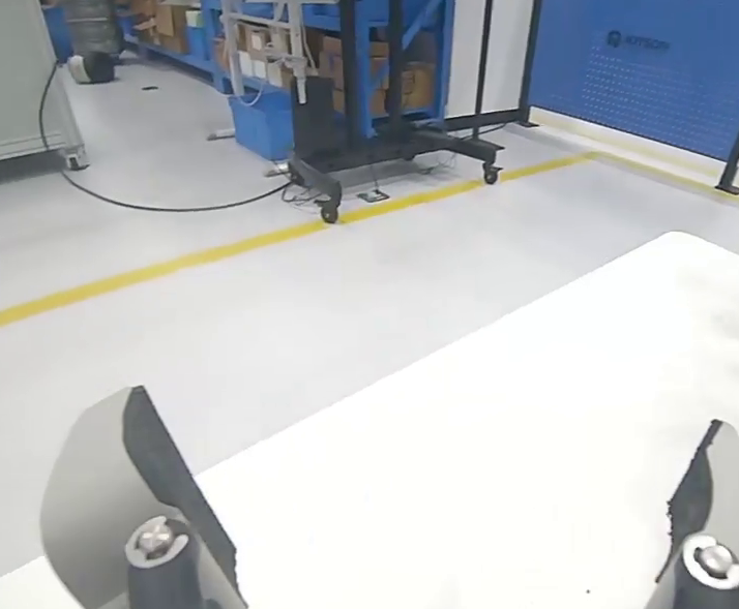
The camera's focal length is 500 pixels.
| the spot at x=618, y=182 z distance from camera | 9 ft |
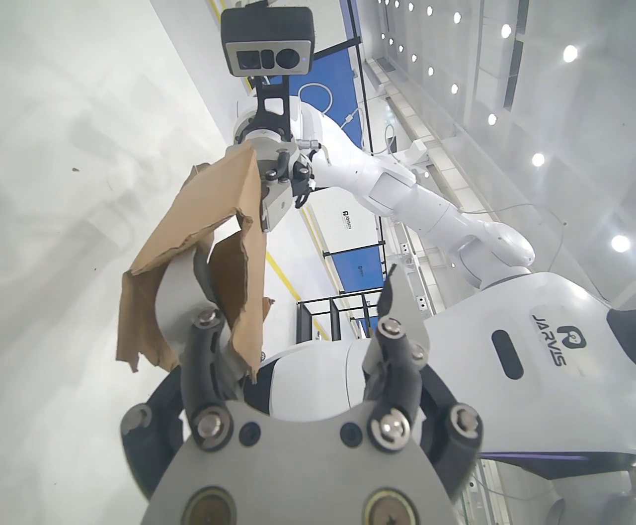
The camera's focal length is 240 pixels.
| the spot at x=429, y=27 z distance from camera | 15 ft |
